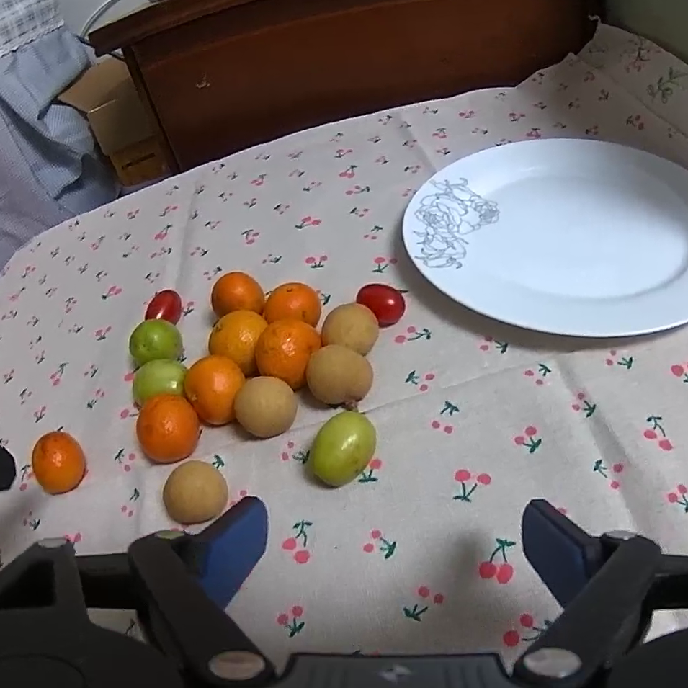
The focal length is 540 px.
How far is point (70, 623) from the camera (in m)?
0.06
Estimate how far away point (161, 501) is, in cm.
22.5
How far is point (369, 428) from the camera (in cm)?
21.6
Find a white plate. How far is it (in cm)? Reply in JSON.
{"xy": [563, 236], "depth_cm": 29.4}
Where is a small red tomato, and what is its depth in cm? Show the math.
Position in the image: (386, 301)
Edge pixels: (367, 285), (400, 318)
Size in the image = √((400 - 367)² + (318 - 285)²) = 47 px
Real size ≈ 2.4 cm
Distance = focal length × real size / size in the image = 540 × 2.4 / 47 = 27.6 cm
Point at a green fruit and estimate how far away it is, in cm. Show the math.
Position in the image: (342, 451)
Edge pixels: (317, 478), (367, 418)
Size in the image = √((367 - 317)² + (478 - 418)²) = 78 px
Real size ≈ 3.1 cm
Distance = focal length × real size / size in the image = 540 × 3.1 / 78 = 21.5 cm
